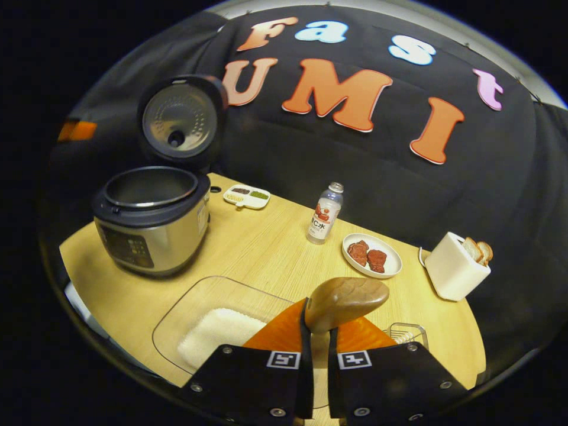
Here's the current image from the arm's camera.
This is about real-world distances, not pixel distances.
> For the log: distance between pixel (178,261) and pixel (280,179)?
roughly 60.4 centimetres
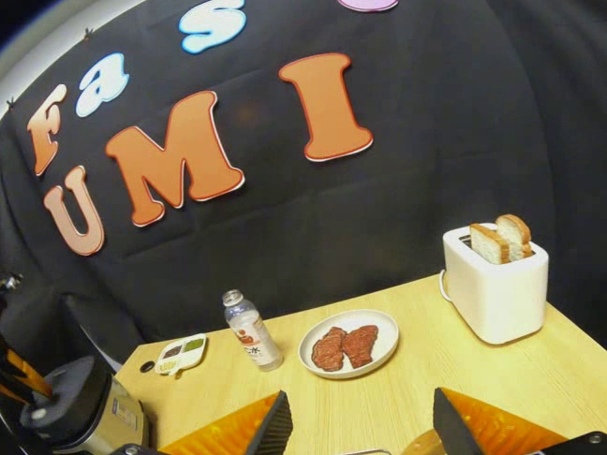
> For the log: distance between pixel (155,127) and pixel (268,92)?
roughly 32.1 centimetres
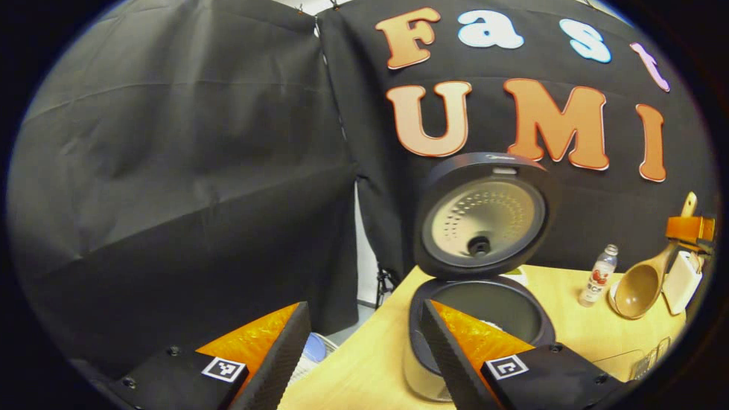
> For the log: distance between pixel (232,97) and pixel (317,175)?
roughly 44.6 centimetres
